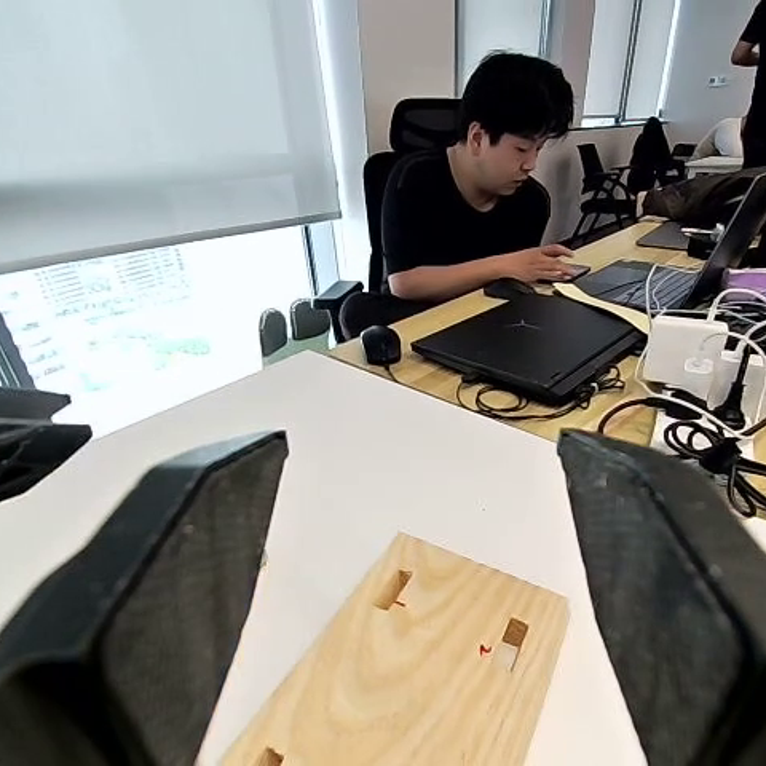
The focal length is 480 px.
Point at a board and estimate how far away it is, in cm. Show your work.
Location: (409, 688)
Edge pixels: (309, 648), (534, 725)
Apparent span = √((534 - 309)² + (725 - 648)²) = 238 px
Actual span ≈ 13.0 cm
Distance from the camera = focal length × actual span / apparent span = 480 × 13.0 / 238 = 26.2 cm
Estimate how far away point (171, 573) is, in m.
0.06
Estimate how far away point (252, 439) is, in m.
0.09
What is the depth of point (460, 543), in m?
0.37
